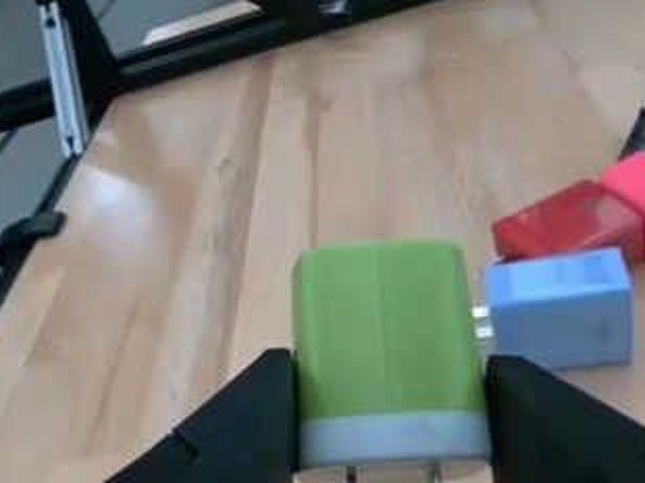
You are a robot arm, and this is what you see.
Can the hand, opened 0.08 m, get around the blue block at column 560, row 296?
yes
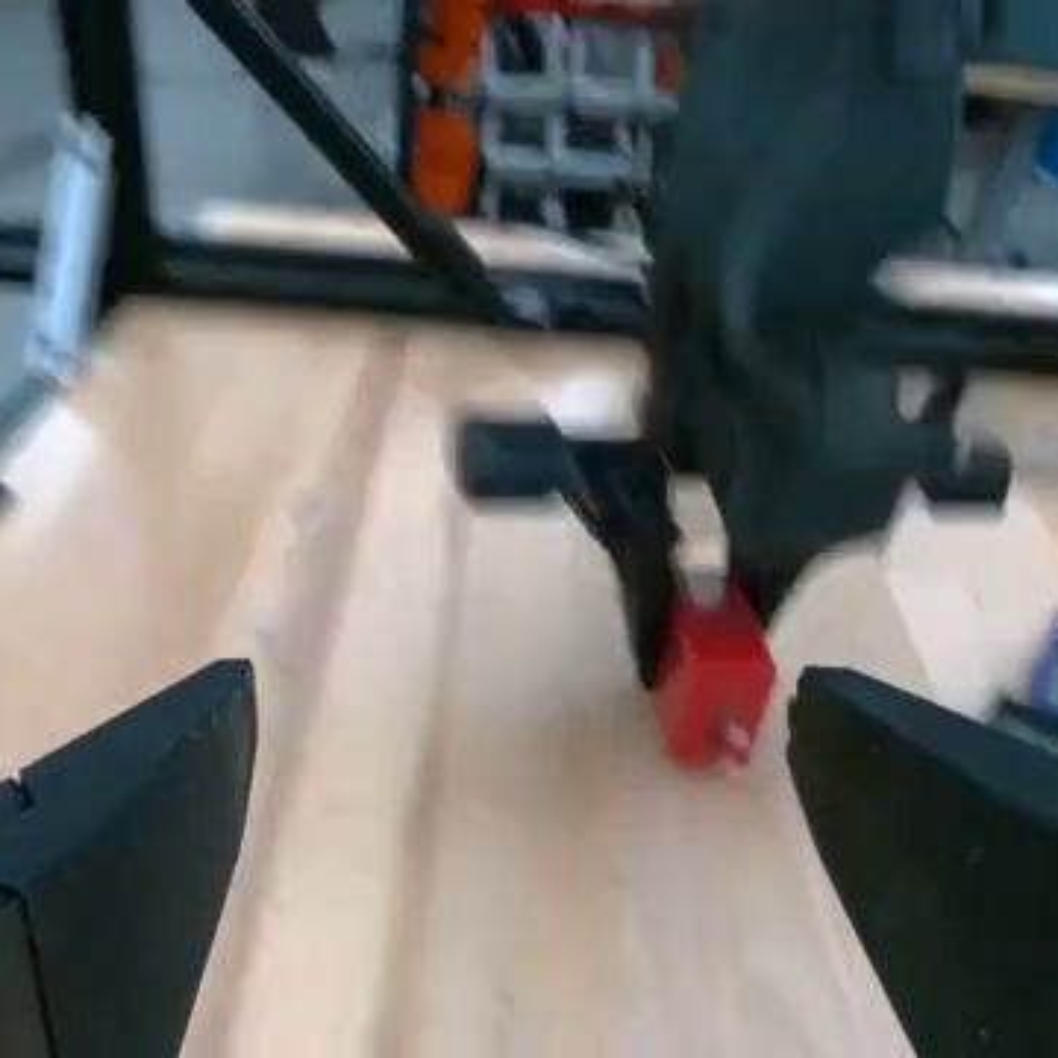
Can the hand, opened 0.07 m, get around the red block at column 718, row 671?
yes
